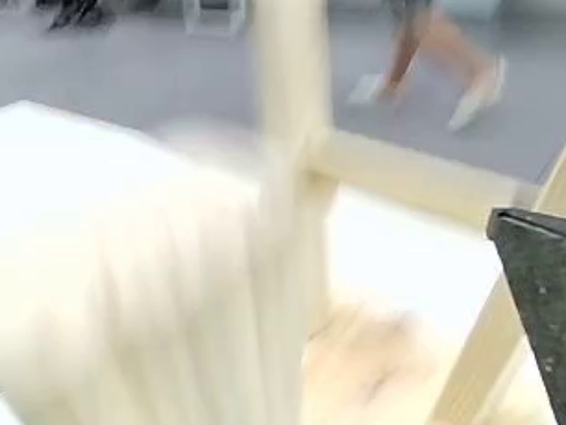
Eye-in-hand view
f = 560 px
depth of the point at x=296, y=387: 13 cm
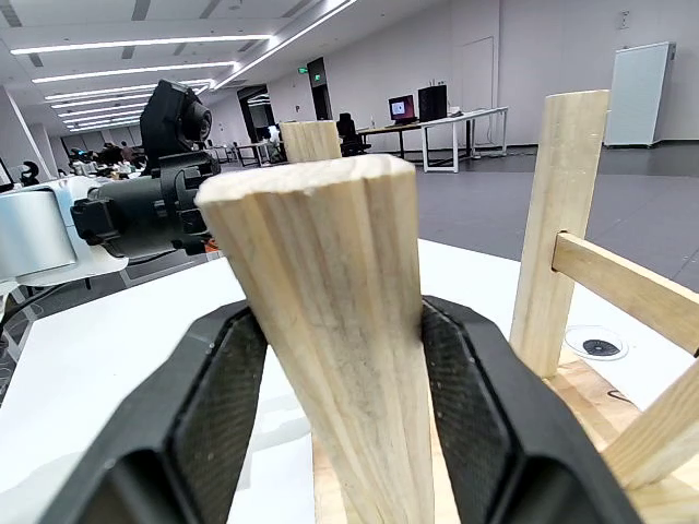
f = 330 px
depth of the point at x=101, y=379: 42 cm
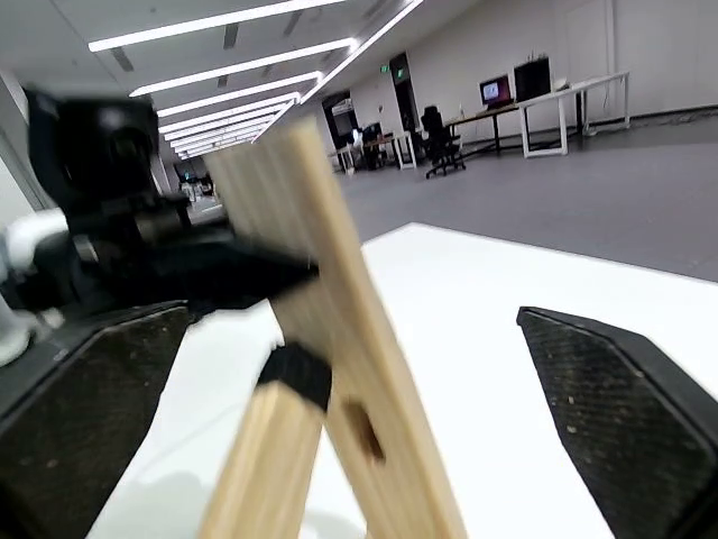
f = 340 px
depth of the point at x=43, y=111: 11 cm
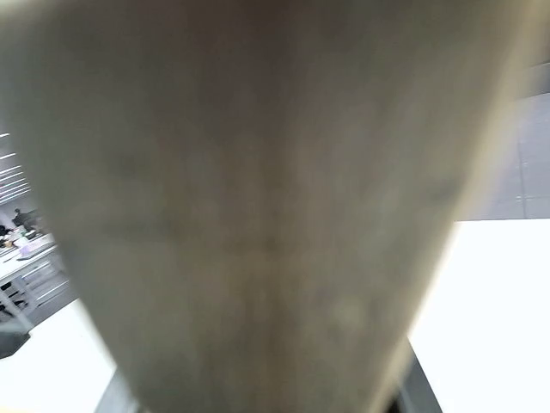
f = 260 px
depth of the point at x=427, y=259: 5 cm
